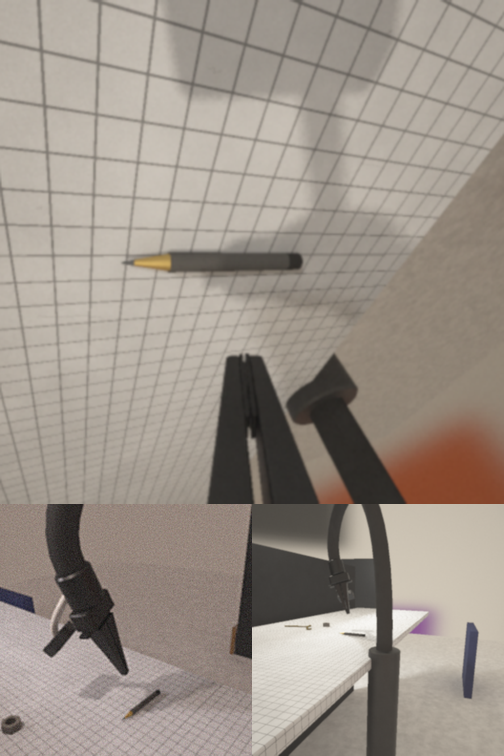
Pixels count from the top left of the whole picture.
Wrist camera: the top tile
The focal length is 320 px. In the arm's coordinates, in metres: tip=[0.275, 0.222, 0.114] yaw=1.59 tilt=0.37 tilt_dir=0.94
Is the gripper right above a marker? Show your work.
Marker: at (220, 261)
Spot straight below the gripper: (187, 231)
Offset right in the image ≈ 0.016 m
Offset up in the image ≈ -0.019 m
Image right, in the arm's axes = (cos(yaw), sin(yaw)) = (cos(1.59), sin(1.59)) = (-0.019, 1.000)
Image up, in the arm's axes = (-sin(yaw), cos(yaw)) = (-1.000, -0.019)
Move = offset right · image right + offset up · image up = 0.016 · (-0.019, 1.000) + (-0.019) · (-1.000, -0.019) = (0.019, 0.016) m
Goal = tip + move = (0.275, 0.222) + (0.019, 0.016) = (0.294, 0.238) m
Length of the move = √(0.019² + 0.016²) = 0.025 m
Lined up (within 0.02 m)? 0.025 ≥ 0.02, so no
